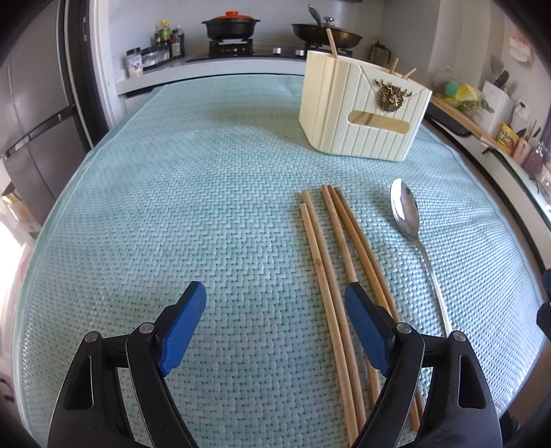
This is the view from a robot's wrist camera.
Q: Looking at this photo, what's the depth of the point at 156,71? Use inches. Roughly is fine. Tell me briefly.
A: It's roughly 19 inches from the lens.
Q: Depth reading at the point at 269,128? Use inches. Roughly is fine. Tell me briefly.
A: It's roughly 11 inches from the lens.
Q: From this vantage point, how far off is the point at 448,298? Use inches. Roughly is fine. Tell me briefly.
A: Somewhere near 5 inches.
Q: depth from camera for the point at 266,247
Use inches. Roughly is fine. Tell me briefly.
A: The camera is 6 inches from the point at 266,247.
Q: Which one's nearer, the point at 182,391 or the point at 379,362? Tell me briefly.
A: That would be the point at 379,362.
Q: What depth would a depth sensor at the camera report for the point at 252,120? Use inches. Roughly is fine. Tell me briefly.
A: About 12 inches.
